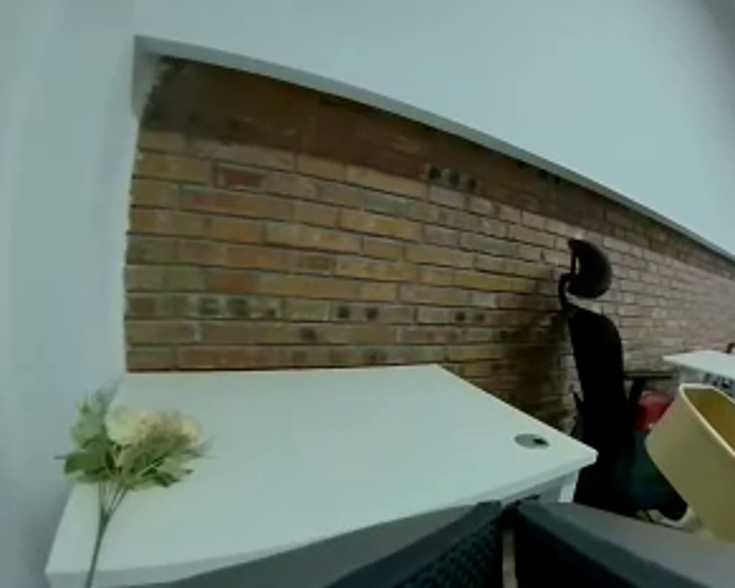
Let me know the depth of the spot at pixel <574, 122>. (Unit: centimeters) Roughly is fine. Depth: 106 cm.
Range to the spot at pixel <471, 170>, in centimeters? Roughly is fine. About 111 cm.
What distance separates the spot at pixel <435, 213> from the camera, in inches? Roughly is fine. Looks like 43 in.
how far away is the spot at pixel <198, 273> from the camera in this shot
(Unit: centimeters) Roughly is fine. It's about 90 cm away.
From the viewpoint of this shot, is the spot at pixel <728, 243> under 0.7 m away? No.
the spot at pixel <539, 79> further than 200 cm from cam No.
